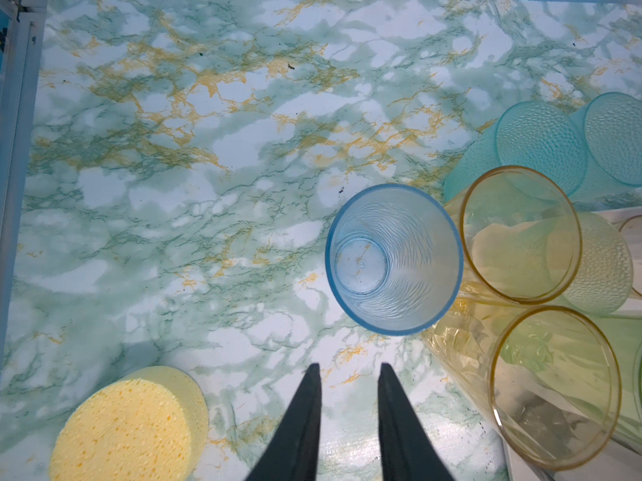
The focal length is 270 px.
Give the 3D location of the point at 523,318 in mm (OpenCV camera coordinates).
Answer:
(116, 42, 145)

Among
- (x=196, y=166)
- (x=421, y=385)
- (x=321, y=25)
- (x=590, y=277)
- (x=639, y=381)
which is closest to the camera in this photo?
(x=639, y=381)

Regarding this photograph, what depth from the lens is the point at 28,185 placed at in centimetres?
30.0

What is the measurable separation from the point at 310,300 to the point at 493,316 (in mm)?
173

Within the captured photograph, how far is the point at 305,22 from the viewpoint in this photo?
1.079 feet

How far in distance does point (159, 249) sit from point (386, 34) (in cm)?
35.9

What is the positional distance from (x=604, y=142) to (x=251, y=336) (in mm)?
355

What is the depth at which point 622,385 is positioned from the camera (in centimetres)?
15.1

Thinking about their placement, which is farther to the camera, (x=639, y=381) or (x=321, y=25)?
(x=321, y=25)

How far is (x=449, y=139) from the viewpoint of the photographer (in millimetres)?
312

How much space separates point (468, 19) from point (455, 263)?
36.6 centimetres

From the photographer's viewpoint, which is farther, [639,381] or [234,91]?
[234,91]

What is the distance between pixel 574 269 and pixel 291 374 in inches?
9.80

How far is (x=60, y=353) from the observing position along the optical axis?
0.282m

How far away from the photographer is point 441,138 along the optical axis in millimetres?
312

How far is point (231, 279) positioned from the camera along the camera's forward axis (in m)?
0.291

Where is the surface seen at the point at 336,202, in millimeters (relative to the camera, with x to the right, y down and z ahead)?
(20, -41, 302)

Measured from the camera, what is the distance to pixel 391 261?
0.923ft

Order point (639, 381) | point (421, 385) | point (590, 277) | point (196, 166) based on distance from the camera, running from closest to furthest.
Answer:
point (639, 381) < point (590, 277) < point (421, 385) < point (196, 166)

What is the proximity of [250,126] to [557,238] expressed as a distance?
0.306m

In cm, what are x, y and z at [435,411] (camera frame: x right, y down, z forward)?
(11.9, 16.4, 27.6)

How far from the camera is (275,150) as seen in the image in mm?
308

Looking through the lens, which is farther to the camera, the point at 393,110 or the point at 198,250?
the point at 393,110
